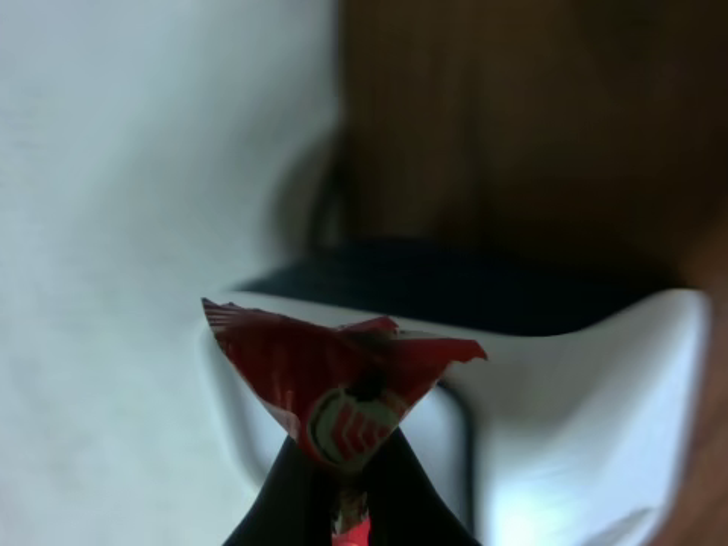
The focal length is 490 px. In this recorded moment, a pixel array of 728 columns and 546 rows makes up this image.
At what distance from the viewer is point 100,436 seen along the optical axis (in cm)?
17.4

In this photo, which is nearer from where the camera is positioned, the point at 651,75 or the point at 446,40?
the point at 651,75

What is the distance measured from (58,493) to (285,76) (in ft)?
0.567

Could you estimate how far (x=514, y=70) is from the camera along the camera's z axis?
0.471 feet

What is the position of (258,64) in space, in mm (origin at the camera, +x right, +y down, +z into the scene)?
(-37, -73, 170)

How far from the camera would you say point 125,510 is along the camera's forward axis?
0.194 meters

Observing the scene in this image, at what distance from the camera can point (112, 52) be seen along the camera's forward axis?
136 mm

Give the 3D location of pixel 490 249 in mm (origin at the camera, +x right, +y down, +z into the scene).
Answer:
(43, -8, 171)

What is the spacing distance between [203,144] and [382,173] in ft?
0.234

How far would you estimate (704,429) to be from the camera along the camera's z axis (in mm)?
139

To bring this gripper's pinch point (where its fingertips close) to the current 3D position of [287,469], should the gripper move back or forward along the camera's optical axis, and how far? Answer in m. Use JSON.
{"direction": "back", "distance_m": 0.024}

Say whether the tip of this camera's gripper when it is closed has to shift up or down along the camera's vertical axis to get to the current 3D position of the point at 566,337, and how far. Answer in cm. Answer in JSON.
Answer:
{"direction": "up", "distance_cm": 2.1}

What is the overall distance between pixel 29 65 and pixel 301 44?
0.091 metres

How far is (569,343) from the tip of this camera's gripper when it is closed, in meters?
0.054

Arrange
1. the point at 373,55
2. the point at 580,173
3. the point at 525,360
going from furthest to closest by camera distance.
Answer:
1. the point at 373,55
2. the point at 580,173
3. the point at 525,360

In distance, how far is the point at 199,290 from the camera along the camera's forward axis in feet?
0.606

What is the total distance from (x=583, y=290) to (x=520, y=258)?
0.111 ft

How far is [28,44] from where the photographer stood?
0.122 metres

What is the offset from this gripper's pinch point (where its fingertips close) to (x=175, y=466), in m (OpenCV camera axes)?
(-0.074, 0.048, 0.109)

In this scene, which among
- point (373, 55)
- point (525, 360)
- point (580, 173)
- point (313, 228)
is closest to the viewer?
point (525, 360)

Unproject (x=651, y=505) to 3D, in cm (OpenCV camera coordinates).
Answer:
(8.2, 6.7, 14.5)

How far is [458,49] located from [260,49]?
0.067m

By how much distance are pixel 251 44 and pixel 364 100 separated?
0.161 feet

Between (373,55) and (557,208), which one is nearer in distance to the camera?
(557,208)

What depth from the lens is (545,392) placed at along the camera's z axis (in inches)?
4.08

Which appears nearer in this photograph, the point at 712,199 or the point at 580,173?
the point at 712,199

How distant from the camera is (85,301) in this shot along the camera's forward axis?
0.509 ft
